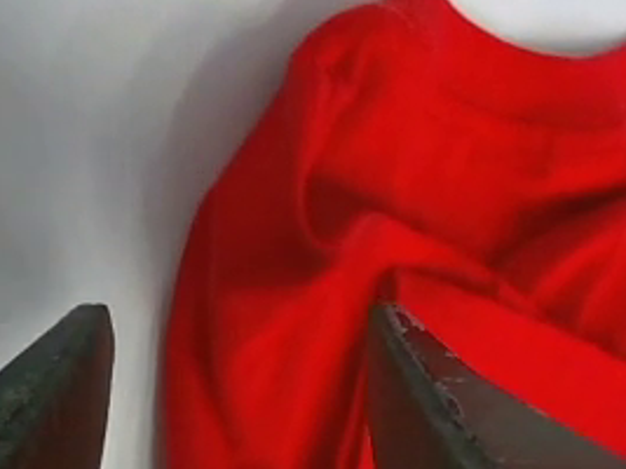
What depth does the camera see the point at (301, 76) at?
1. 27.5 cm
2. 17.2 cm
2
How far apart, point to point, are the point at (301, 76) and the red t-shirt at (472, 259)?
1. 6.7 cm
2. 14.3 cm
1
the depth at the point at (209, 322)?
1. 31.0 cm
2. 16.7 cm
3. 9.0 cm
2
distance from camera to the point at (80, 350)?
1. 23.4 cm
2. 12.0 cm
2
